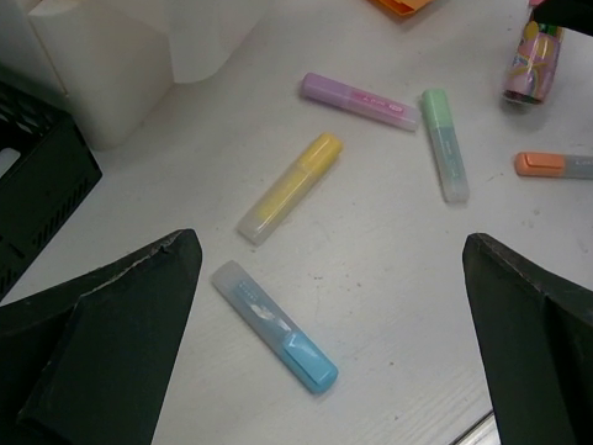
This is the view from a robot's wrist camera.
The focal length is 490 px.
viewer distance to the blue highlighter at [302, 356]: 34.4 centimeters.
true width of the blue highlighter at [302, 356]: 2.3 centimeters.
